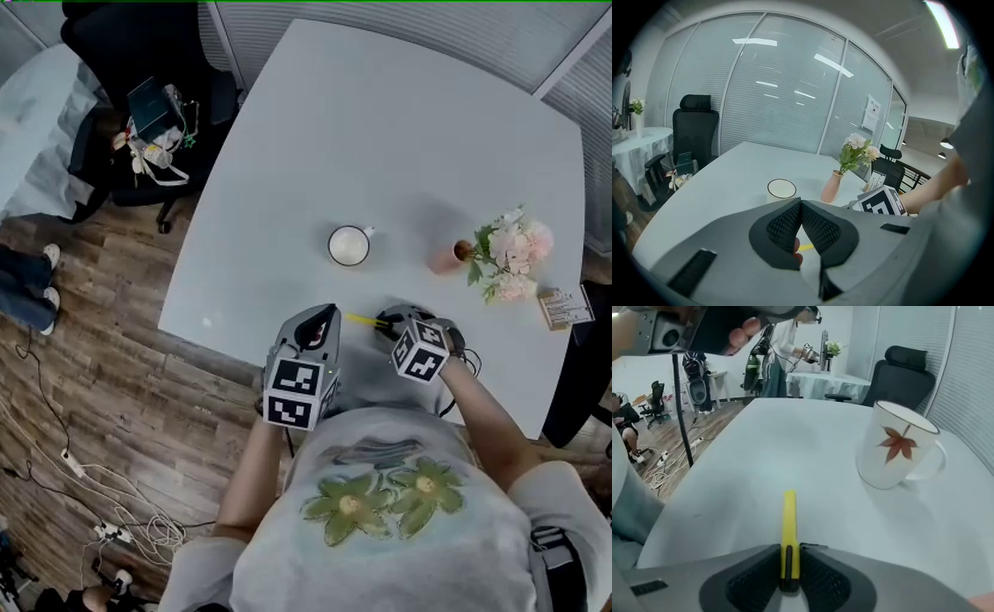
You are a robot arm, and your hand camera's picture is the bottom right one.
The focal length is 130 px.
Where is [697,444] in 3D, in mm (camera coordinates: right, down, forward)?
(-1463, -251, 1544)

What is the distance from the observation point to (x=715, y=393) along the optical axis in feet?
8.73

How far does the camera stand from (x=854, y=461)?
0.682 ft

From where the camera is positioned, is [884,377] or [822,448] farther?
[884,377]

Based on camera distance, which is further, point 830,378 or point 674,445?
point 674,445

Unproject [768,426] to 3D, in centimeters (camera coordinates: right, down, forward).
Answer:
(-7.3, -7.3, 28.2)

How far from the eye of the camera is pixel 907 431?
0.344 ft

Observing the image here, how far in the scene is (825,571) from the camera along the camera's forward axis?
0.201ft

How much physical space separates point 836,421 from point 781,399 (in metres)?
0.23

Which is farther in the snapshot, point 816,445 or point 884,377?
point 884,377

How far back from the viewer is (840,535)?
0.11 m

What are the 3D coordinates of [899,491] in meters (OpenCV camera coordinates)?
(0.140, 0.041, 0.167)

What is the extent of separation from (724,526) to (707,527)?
0.065 ft

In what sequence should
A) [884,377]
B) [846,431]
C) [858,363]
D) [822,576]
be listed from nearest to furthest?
[822,576]
[846,431]
[884,377]
[858,363]

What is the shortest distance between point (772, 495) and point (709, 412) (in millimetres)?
3296

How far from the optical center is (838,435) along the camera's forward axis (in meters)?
0.27

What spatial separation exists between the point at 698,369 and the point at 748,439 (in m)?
3.24

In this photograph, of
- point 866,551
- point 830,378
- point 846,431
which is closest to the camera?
point 866,551

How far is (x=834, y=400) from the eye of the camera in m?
1.09

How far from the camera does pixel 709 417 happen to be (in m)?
2.32

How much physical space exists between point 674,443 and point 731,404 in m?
1.77

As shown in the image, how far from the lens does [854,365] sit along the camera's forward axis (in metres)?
1.97

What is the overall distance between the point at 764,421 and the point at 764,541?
26.3 centimetres
